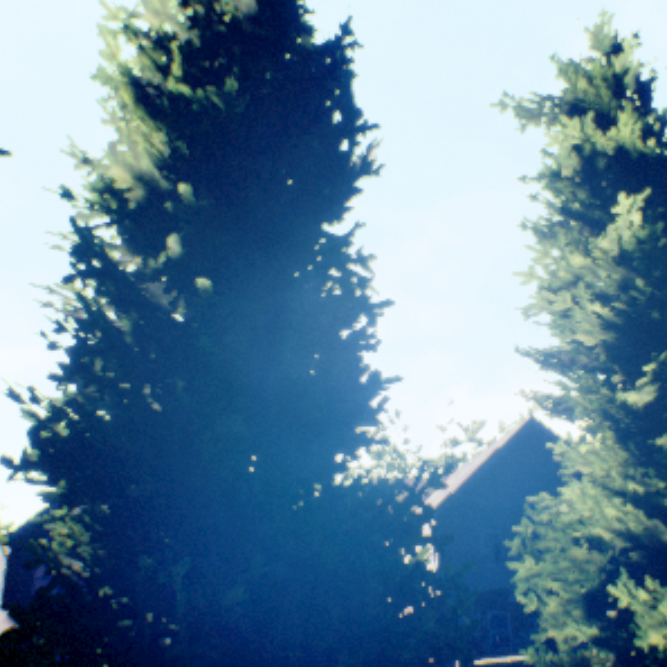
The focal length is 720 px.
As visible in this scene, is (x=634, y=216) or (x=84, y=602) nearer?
(x=84, y=602)

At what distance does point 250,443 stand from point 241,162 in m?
3.22

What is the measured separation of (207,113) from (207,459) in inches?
145

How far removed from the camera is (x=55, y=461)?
6.70m

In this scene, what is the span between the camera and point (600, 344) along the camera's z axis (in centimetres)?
1017

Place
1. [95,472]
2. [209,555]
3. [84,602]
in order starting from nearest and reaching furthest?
[84,602] < [95,472] < [209,555]

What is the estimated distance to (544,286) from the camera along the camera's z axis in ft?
34.9

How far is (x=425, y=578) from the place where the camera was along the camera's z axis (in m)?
7.77

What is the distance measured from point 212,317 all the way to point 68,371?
6.85 feet

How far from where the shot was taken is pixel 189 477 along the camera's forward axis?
23.8 feet

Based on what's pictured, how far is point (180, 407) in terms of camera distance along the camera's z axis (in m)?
7.03

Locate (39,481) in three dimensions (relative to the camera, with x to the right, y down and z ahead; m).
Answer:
(-2.87, 1.47, 7.47)

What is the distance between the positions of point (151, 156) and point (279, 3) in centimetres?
306

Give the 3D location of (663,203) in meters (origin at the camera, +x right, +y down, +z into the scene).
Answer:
(5.19, -2.05, 10.79)

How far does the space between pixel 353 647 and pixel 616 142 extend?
8.42m

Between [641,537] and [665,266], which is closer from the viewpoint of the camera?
[641,537]

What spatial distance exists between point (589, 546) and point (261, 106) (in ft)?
24.9

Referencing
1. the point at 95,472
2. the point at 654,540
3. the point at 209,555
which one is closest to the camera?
the point at 95,472

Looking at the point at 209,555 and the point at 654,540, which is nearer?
the point at 209,555

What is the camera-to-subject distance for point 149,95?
28.5 ft

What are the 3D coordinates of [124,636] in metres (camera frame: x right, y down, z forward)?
(-1.66, 2.45, 6.01)

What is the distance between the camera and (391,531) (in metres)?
6.61

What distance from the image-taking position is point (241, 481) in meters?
6.73
